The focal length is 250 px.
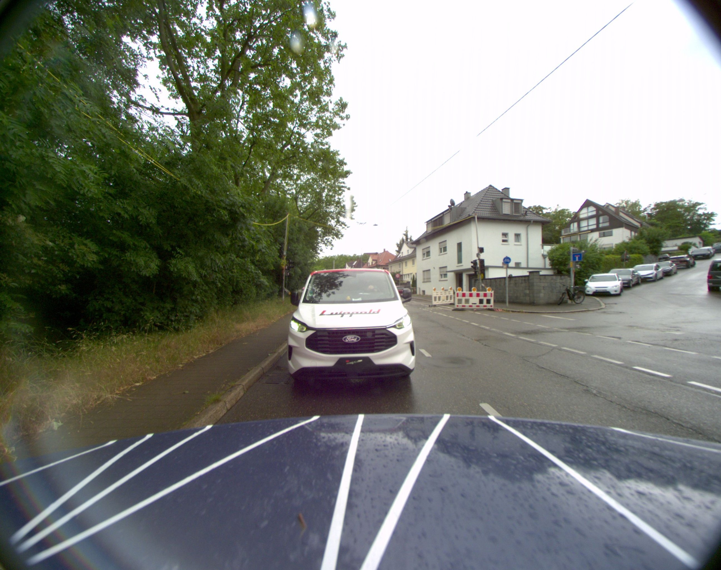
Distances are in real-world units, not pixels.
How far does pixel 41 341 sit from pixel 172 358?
9.38 ft

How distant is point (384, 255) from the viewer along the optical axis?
2939 inches

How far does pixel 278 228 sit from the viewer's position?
17.2 meters

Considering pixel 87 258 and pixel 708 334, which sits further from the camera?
pixel 708 334

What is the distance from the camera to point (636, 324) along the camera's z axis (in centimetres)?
912

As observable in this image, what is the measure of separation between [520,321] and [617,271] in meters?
19.7

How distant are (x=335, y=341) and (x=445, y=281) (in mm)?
27067

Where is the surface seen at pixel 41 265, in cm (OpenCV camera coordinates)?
(-506, -35, 400)

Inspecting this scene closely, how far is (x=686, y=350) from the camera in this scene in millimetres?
5616

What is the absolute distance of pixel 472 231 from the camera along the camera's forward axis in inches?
940

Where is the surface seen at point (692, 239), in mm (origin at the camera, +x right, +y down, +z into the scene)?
(73736, -10754, 56426)

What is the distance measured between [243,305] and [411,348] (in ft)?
32.0

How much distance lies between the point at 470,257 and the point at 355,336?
23590 mm

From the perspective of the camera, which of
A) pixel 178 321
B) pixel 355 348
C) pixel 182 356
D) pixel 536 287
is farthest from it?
pixel 536 287

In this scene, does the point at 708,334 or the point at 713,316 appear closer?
the point at 708,334

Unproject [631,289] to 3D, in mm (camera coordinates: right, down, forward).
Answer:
(21338, 110, 20069)

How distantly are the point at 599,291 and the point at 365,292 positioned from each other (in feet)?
65.6

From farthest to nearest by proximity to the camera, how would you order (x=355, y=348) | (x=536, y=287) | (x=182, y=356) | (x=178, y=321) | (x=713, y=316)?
1. (x=536, y=287)
2. (x=713, y=316)
3. (x=178, y=321)
4. (x=182, y=356)
5. (x=355, y=348)

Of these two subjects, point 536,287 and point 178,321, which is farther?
point 536,287

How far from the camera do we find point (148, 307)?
6320 mm

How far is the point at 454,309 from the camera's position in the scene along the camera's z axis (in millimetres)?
15964

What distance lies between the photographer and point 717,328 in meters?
7.71

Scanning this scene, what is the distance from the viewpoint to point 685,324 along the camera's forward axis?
334 inches
